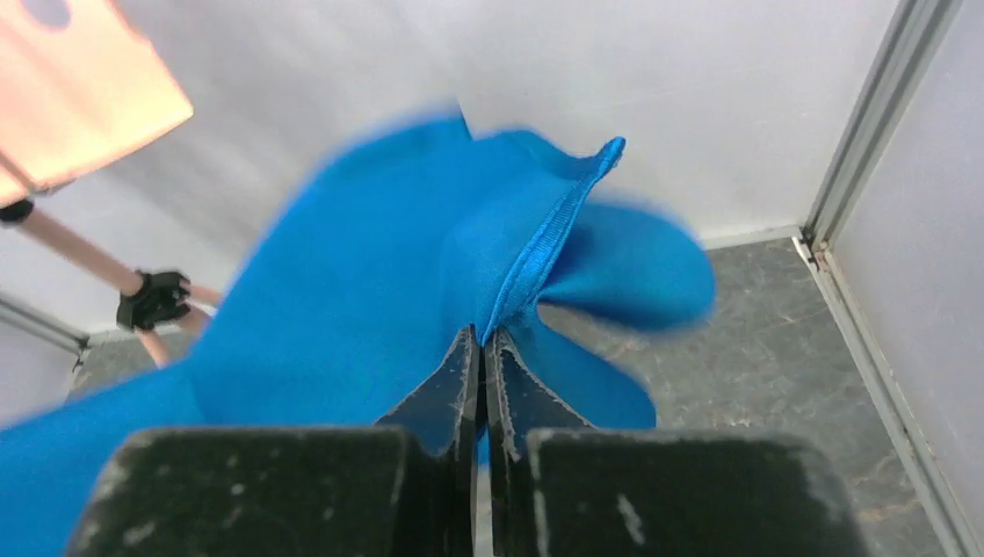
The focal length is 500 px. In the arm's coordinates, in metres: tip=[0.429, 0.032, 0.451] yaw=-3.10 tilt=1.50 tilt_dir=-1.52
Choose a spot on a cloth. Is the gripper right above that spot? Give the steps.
Cloth: pixel (370, 244)
Where the gripper would land: (597, 543)
Offset right in the image: about -0.057 m
Offset up in the image: about 0.065 m
Image right, in the arm's axes = (cos(yaw), sin(yaw)) = (cos(-3.10), sin(-3.10)) = (-0.999, -0.042)
Image up, in the arm's axes = (-sin(yaw), cos(yaw)) = (0.042, -0.999)
Move = offset right * image right + offset up * image up = -0.057 * (-0.999, -0.042) + 0.065 * (0.042, -0.999) = (0.060, -0.063) m
Goal = tip + move = (0.429, 0.032) + (0.060, -0.063) = (0.489, -0.031) m
Distance to move = sqrt(0.060^2 + (-0.063)^2) = 0.087 m
Lined up (within 0.02 m)? 0.087 >= 0.02, so no
